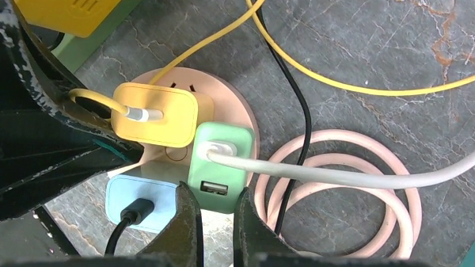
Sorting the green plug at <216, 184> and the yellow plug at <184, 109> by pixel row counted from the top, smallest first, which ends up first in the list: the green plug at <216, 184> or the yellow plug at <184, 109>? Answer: The yellow plug
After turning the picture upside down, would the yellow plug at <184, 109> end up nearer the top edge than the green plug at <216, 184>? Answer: No
